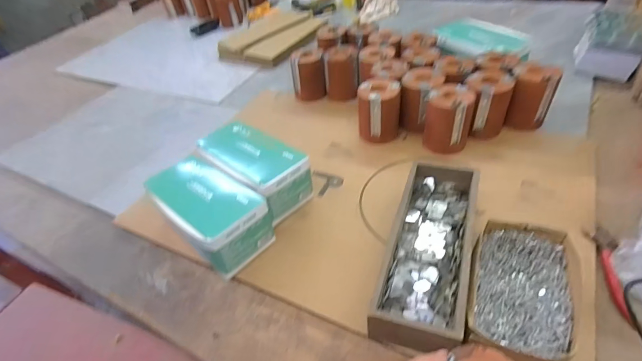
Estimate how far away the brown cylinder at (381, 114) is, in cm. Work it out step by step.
Opposite edges: (378, 78), (378, 143)
Physical size ≈ 12.9 cm
Size in pixels = 143 − 78 = 65 px
Focal length ≈ 350 px
Depth = focal length × physical size ÷ size in pixels = 350 × 12.9 ÷ 65 = 69.5 cm
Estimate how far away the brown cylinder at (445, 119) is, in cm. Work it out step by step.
Opposite edges: (454, 83), (440, 153)
Physical size ≈ 13.1 cm
Size in pixels = √((454 − 440)² + (153 − 83)²) = 71 px
Depth = focal length × physical size ÷ size in pixels = 350 × 13.1 ÷ 71 = 64.6 cm
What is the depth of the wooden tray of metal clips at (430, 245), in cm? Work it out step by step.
Opposite edges: (436, 165), (412, 349)
Physical size ≈ 25.8 cm
Size in pixels = √((436 − 412)² + (349 − 165)²) = 186 px
Depth = focal length × physical size ÷ size in pixels = 350 × 25.8 ÷ 186 = 48.5 cm
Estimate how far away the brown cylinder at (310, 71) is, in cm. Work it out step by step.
Opposite edges: (306, 49), (310, 101)
Physical size ≈ 12.6 cm
Size in pixels = √((310 − 306)² + (101 − 49)²) = 52 px
Depth = focal length × physical size ÷ size in pixels = 350 × 12.6 ÷ 52 = 84.8 cm
